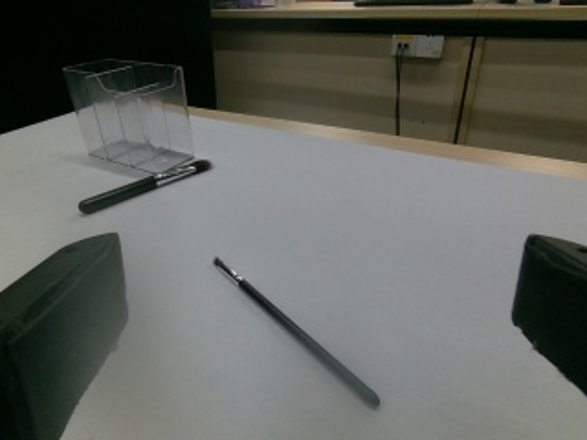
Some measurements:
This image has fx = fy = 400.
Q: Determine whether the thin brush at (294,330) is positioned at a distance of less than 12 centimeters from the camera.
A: Nope.
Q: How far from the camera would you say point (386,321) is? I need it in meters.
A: Approximately 0.233 meters.
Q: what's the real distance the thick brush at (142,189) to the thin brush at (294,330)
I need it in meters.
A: Approximately 0.232 meters.
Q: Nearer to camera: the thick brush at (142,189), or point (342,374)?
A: Point (342,374).
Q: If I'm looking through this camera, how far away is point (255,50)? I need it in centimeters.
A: Approximately 166.3 centimeters.
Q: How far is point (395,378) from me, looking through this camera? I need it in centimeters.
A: Approximately 20.0 centimeters.
